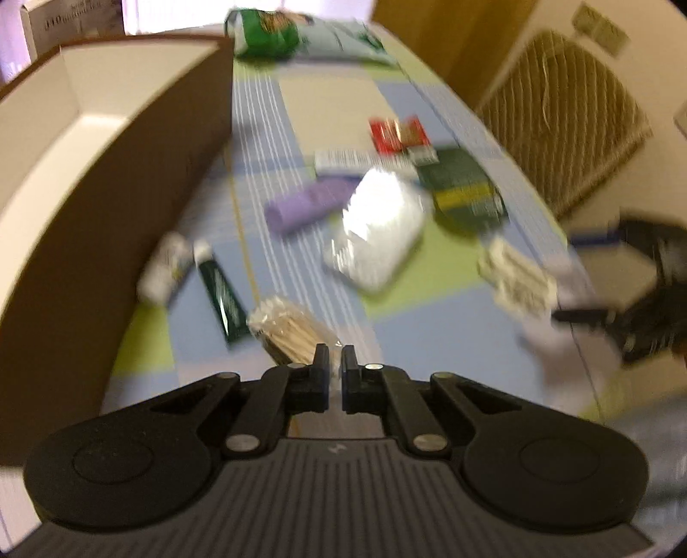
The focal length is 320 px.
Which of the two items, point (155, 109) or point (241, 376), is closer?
point (155, 109)

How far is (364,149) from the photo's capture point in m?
0.338

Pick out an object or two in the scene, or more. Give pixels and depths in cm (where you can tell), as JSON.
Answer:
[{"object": "small white bottle", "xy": [165, 268], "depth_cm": 20.1}, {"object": "swab bag", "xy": [292, 329]}, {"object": "brown box", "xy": [107, 206], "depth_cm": 14.2}, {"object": "dark green packet", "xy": [466, 193], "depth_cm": 29.4}, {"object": "purple tube", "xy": [309, 204], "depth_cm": 25.2}, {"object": "green tube", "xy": [221, 296], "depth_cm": 21.5}]

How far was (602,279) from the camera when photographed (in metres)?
0.663

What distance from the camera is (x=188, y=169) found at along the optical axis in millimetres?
235

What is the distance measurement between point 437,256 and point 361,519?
0.266 metres

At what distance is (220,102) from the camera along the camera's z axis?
24.5 cm

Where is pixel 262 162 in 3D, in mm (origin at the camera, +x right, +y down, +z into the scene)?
(-74, -110, 298)

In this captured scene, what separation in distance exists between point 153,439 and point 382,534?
0.166 feet

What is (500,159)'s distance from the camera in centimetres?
39.9

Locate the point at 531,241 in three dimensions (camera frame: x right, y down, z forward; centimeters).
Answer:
(23.0, -3.8, 33.0)

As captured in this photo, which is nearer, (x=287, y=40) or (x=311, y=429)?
(x=311, y=429)

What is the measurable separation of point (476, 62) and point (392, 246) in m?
0.897

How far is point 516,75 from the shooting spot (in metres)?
0.682

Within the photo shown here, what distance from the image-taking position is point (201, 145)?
0.798 feet

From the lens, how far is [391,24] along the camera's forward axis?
1.935ft

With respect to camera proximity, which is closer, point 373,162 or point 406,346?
point 406,346

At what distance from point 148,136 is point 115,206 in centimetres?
4.8
